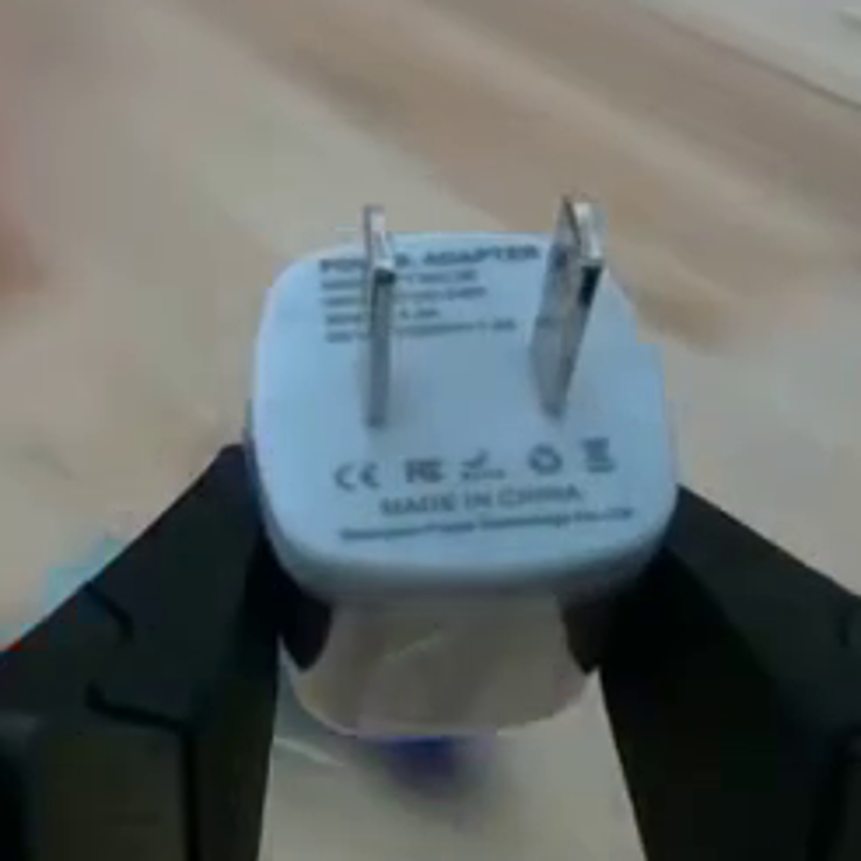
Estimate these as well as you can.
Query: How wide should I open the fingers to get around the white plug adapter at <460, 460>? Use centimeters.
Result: 2.9 centimeters
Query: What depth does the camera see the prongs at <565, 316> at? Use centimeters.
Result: 7.9 centimeters
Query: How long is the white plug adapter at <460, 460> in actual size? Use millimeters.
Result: 41 millimeters
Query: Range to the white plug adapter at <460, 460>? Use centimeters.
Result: 7.8 centimeters
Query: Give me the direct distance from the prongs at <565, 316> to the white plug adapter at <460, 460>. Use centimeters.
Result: 1.2 centimeters
